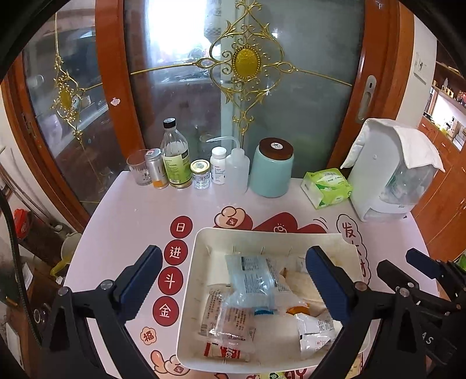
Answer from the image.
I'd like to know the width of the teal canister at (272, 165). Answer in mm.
102 mm

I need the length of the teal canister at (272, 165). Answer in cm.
16.0 cm

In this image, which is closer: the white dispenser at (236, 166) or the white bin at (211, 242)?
The white bin

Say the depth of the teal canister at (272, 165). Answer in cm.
41.1 cm

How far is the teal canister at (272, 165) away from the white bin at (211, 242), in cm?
22.5 cm

